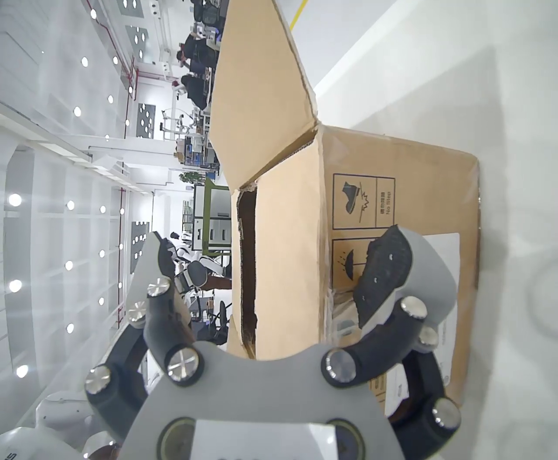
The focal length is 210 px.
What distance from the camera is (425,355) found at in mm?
68

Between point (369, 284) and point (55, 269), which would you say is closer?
point (369, 284)

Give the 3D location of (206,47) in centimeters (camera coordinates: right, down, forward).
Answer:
(-109.5, -298.8, 339.9)

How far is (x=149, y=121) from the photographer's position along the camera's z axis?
5944 millimetres

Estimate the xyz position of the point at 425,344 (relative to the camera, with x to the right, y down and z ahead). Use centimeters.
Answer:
(5.2, 4.1, 6.6)

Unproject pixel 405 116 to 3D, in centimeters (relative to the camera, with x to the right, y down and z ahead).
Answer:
(15.4, -12.1, 22.6)

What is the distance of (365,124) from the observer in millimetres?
285

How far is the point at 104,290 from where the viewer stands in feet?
17.88

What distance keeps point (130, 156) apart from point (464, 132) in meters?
6.10

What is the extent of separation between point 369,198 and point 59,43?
6.22 m

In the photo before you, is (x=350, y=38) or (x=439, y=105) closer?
(x=439, y=105)

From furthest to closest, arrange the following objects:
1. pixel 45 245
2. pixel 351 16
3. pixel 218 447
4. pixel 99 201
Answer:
1. pixel 99 201
2. pixel 45 245
3. pixel 351 16
4. pixel 218 447

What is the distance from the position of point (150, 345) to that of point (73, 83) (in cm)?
631.6

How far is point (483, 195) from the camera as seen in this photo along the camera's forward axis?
160mm

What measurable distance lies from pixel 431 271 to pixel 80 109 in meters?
6.45

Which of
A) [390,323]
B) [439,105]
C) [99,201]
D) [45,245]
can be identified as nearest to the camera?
[390,323]

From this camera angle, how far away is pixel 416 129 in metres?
0.21

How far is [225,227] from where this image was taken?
7.291ft

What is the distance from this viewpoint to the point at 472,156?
159 millimetres

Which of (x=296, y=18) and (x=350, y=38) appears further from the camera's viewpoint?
(x=296, y=18)

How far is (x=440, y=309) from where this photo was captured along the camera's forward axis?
6.9 cm

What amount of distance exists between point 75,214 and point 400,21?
6.35m

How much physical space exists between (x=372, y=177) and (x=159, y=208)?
6663 mm
